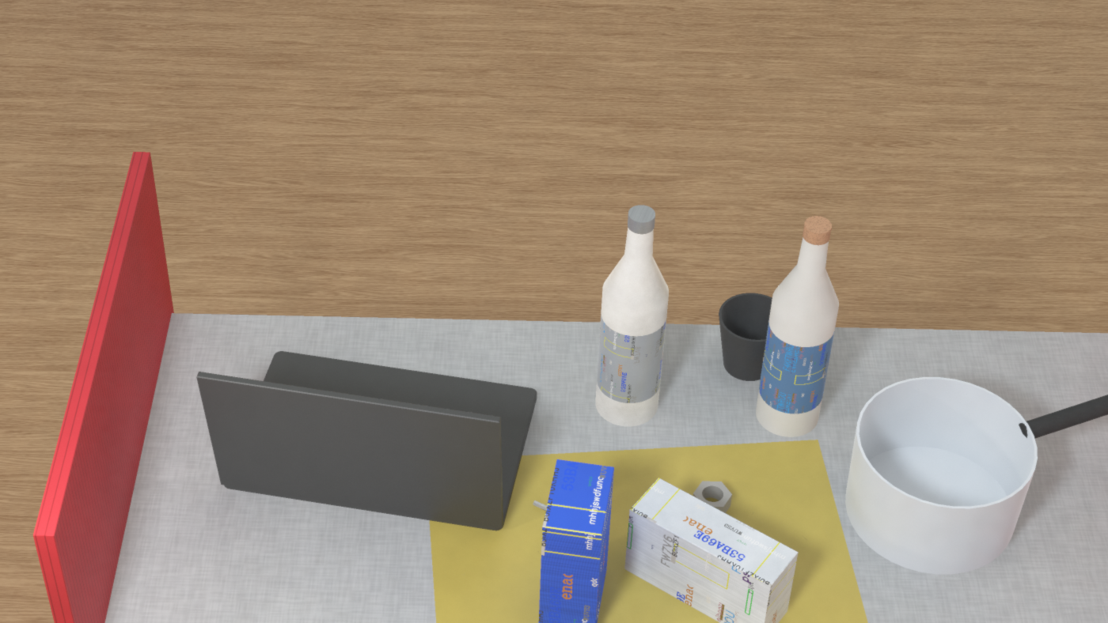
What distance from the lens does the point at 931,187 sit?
141.35 inches

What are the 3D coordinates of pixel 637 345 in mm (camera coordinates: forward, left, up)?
(2177, -96, -40)

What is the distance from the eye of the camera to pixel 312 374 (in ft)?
7.545

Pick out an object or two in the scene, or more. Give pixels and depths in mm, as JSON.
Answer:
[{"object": "bottle", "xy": [632, 329], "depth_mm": 2159}, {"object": "box", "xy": [708, 557], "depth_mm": 2003}]

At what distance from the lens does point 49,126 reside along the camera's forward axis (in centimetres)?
364.9

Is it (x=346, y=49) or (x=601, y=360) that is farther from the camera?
(x=346, y=49)

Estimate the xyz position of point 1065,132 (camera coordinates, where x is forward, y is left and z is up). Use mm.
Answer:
(3729, -1006, 352)

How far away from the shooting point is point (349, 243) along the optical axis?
342.4cm

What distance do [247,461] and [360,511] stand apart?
5.57 inches

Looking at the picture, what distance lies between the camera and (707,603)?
205.1 centimetres

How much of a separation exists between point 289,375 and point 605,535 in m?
0.505

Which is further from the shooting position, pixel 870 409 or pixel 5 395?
pixel 5 395

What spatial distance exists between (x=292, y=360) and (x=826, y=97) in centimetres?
177.7

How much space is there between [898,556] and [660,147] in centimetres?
165.9

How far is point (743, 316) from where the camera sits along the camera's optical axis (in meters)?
2.344

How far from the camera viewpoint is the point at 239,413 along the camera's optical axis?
6.735 ft

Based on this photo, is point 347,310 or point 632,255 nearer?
point 632,255

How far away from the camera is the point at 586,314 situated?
3.306 metres
